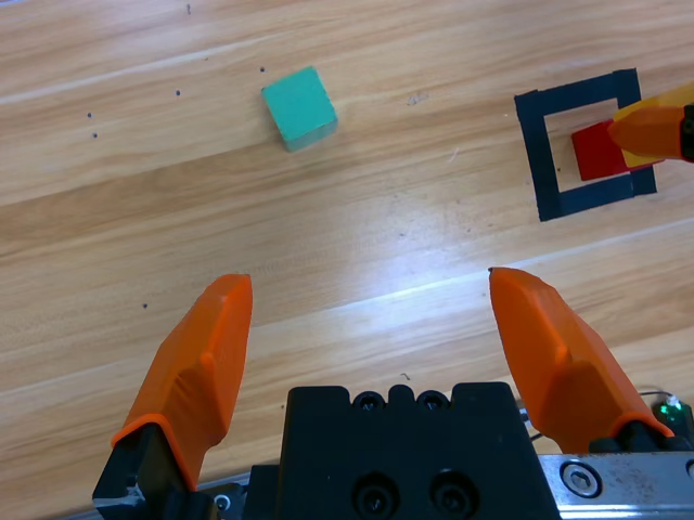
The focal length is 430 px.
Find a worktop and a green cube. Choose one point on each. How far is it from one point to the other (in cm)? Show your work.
Worktop: at (358, 249), depth ≈ 34.1 cm
Green cube: at (299, 106), depth ≈ 29.0 cm
Offset in the image plane ≈ 10.5 cm
Depth offset = 34.1 − 29.0 = 5.1 cm
Straight-line distance = √(offset in the image plane² + depth offset²) = √(10.5² + 5.1²) = 11.7 cm
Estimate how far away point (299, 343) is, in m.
0.344
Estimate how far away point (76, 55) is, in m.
0.319
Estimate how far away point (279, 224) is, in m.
0.336
